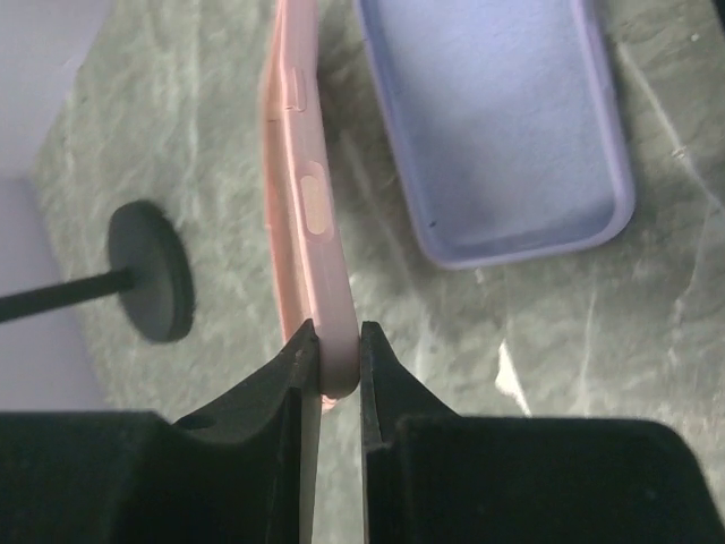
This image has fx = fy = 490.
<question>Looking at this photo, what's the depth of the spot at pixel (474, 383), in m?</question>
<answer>about 0.200 m</answer>
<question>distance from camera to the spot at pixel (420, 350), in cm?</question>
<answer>about 21.5 cm</answer>
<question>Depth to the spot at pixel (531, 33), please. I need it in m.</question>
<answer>about 0.151 m</answer>
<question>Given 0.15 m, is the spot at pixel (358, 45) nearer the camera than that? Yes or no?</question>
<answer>no</answer>
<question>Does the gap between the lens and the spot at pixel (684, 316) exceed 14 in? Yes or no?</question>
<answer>no</answer>
